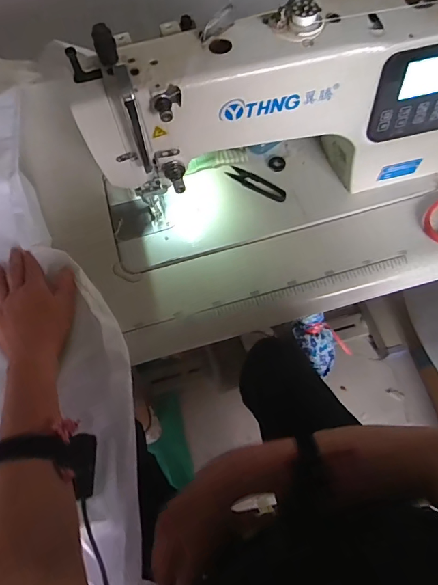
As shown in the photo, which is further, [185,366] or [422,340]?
[185,366]

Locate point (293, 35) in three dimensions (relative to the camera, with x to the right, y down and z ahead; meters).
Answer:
(0.072, -0.248, 0.402)

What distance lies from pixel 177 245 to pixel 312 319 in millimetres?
303

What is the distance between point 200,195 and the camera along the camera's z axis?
60.6cm

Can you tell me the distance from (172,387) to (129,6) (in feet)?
7.001

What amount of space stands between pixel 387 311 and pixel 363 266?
0.739 m

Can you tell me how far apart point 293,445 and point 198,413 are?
81.6cm

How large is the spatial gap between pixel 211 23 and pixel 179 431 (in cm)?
104.0

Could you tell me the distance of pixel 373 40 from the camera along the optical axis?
1.307ft

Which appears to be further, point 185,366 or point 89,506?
point 185,366

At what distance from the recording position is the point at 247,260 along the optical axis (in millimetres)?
543

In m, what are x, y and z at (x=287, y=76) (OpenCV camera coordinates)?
(0.066, -0.209, 0.403)

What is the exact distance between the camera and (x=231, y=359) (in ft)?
3.962

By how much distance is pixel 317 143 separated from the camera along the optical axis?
0.637m

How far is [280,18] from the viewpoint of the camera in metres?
0.399

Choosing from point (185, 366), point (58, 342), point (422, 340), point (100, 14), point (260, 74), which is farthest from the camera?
point (100, 14)

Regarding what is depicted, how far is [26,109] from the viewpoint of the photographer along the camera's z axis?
642 millimetres

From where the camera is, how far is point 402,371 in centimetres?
120.0

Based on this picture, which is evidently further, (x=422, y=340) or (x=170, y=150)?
(x=422, y=340)

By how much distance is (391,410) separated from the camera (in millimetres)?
1183

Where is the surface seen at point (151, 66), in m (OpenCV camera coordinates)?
(-0.064, -0.212, 0.390)

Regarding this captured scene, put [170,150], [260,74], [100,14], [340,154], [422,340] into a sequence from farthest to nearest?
[100,14] → [422,340] → [340,154] → [170,150] → [260,74]
